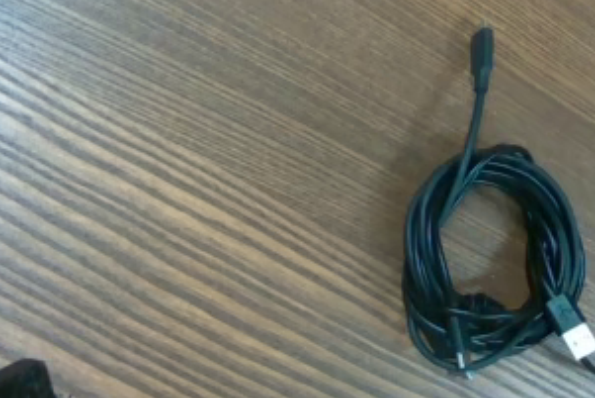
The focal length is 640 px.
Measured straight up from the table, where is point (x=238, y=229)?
0.0 in
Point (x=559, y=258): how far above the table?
0.7 in
